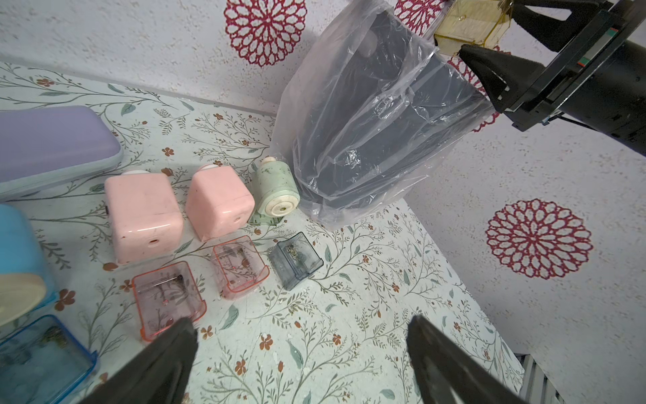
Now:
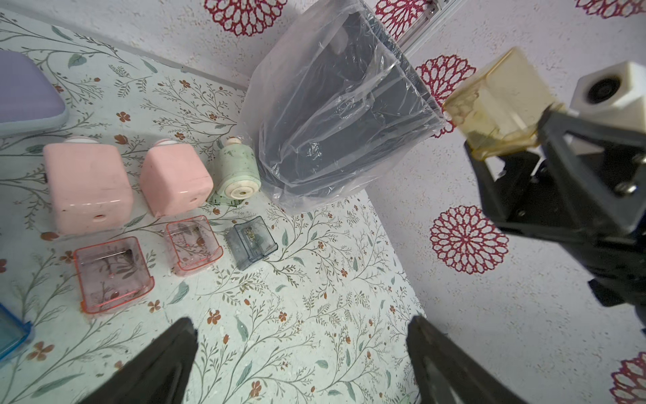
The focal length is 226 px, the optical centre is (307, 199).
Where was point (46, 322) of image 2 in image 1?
[109, 352]
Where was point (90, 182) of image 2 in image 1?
[145, 208]
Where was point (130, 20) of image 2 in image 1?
[169, 69]
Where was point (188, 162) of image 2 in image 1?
[230, 183]
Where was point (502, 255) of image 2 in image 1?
[585, 252]
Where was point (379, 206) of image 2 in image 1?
[419, 214]
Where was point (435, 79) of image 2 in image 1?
[464, 72]
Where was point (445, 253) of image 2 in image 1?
[509, 257]
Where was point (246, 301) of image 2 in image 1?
[297, 323]
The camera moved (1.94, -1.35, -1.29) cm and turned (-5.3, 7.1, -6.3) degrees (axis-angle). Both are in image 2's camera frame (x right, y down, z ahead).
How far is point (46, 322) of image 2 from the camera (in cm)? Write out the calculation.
Match in image 1: (109, 352)
Lens distortion: small, but non-square pixels can throw off triangulation
Estimated depth ≈ 19.5 cm
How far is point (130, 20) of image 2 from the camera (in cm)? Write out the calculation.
Match in image 1: (169, 69)
Lens distortion: small, but non-square pixels can throw off triangulation
Estimated depth ≈ 38.2 cm
